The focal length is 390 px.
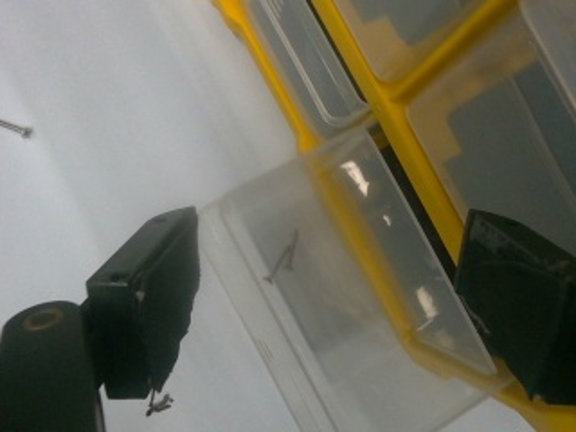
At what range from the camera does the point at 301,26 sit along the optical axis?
0.159 m

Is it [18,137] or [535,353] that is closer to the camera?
[535,353]

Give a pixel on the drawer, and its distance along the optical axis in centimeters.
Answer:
(341, 297), 25.6 centimeters

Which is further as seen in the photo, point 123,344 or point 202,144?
point 202,144

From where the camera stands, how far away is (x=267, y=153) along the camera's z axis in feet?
0.843

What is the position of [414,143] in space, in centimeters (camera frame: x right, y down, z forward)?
(4.6, -2.7, 14.3)

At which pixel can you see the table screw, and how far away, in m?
[13,128], 0.234 m

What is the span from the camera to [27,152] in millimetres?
236

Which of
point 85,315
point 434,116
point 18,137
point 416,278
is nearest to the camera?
point 85,315

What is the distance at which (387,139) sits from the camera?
16.1 centimetres

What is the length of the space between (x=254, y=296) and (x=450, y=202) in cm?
14.4

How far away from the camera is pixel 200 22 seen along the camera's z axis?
10.17 inches

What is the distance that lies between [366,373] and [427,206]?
149 millimetres

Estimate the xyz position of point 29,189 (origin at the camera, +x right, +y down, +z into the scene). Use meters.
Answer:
(-0.156, -0.016, 0.234)

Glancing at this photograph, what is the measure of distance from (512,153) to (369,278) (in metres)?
0.118

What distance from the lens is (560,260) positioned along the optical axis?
0.073 meters

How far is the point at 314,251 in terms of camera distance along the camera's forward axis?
0.839ft

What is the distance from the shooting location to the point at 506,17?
8.9cm

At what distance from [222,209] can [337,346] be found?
0.379 ft
